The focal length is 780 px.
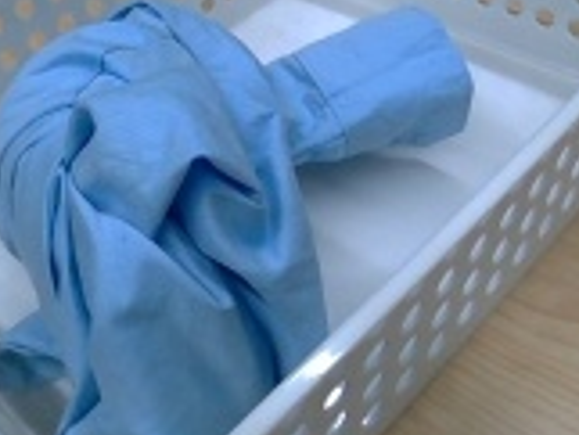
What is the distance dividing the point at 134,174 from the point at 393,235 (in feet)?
0.484

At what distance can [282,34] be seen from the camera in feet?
1.258

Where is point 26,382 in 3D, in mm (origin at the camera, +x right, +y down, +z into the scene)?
(-86, 54, 253)

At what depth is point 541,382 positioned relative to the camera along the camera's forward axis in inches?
9.76

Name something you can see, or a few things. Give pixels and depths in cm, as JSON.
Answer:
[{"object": "crumpled light-blue shirt", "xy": [170, 213], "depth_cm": 16.8}]

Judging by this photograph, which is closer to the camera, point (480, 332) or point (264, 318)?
point (264, 318)

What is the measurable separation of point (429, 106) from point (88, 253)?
0.148 meters

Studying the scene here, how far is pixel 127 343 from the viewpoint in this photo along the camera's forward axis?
0.531ft

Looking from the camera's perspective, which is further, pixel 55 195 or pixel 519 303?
pixel 519 303

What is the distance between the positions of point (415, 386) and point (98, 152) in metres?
0.122

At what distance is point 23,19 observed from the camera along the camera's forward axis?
0.981 feet

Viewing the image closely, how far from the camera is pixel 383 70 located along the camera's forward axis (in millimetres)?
276

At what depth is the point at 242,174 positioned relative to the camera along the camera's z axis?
6.30 inches

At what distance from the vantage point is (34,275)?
20.5cm

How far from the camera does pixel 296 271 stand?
0.544 ft

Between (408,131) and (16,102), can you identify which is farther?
(408,131)

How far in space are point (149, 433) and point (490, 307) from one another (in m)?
0.133

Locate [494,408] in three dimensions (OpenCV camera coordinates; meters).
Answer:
(0.061, 0.057, 0.243)
